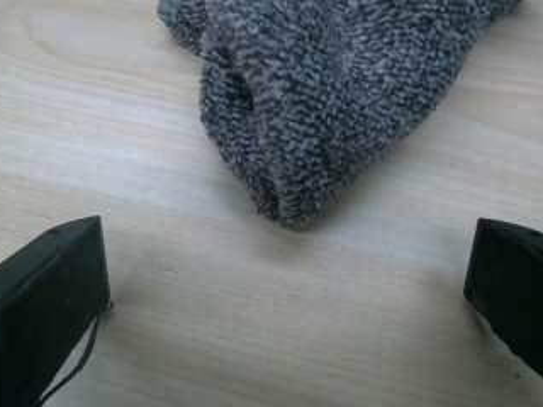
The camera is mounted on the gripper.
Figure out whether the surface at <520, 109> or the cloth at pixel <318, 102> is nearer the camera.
the cloth at pixel <318, 102>

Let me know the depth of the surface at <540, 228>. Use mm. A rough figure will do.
111 mm

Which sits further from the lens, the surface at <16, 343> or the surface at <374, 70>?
the surface at <374, 70>

